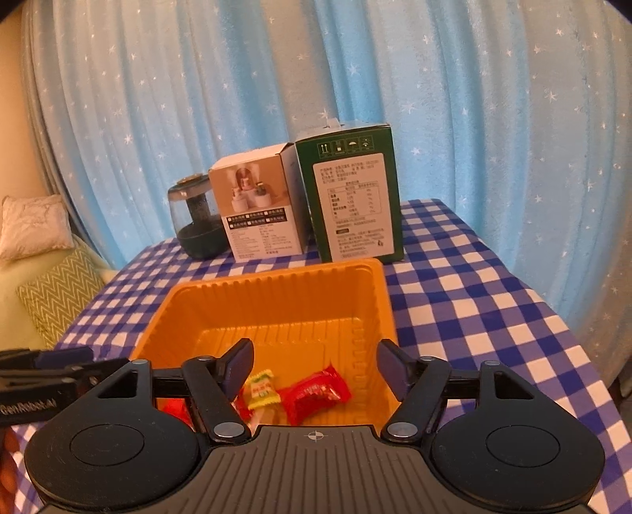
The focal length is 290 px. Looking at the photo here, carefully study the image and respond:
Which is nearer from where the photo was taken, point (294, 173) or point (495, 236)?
point (294, 173)

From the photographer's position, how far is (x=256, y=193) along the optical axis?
0.476 meters

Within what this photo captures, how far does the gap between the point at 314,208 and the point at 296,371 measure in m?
0.217

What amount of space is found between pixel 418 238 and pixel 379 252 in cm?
10.7

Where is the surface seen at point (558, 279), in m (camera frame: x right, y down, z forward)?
(0.694, 0.017, 0.632)

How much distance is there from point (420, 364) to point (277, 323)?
291 millimetres

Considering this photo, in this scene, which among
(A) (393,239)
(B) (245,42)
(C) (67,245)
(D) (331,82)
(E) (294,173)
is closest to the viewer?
(A) (393,239)

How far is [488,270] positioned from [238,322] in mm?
352

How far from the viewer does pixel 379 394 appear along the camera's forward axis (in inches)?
8.45

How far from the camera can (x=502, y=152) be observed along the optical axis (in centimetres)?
55.3

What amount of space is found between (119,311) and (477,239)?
66.4cm

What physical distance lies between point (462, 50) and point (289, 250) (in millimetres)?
615

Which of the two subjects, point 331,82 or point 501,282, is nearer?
point 501,282

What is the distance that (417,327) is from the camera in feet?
1.058

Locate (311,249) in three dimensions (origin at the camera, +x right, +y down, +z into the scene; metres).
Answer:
(-0.008, -0.044, 0.532)

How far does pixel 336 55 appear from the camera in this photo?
22.34 inches

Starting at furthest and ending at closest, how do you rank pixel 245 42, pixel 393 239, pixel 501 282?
pixel 245 42
pixel 393 239
pixel 501 282

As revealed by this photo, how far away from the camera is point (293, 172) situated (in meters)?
0.489

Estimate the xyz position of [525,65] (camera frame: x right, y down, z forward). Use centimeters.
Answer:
(47.0, -46.4, 40.5)

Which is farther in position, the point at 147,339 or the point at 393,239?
the point at 393,239

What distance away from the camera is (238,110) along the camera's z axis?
2.263ft

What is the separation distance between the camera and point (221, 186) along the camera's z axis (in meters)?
0.478

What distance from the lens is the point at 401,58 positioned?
486mm
